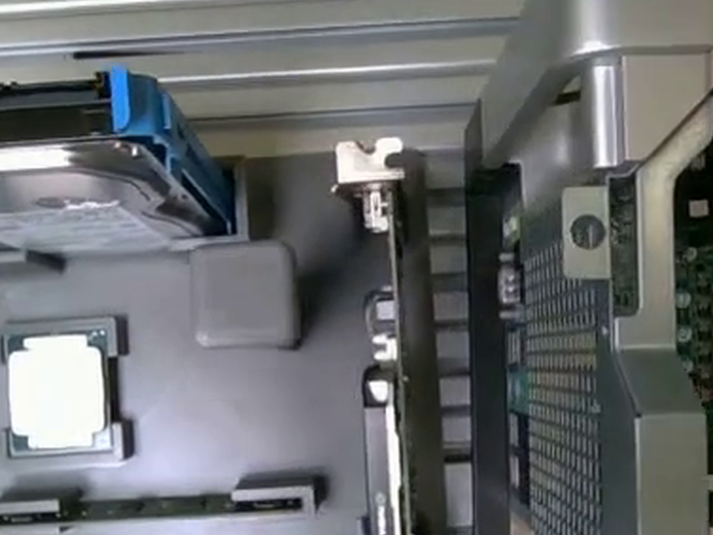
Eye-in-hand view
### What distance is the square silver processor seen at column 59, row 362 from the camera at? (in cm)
33.1

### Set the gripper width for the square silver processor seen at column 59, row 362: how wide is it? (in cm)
4.7

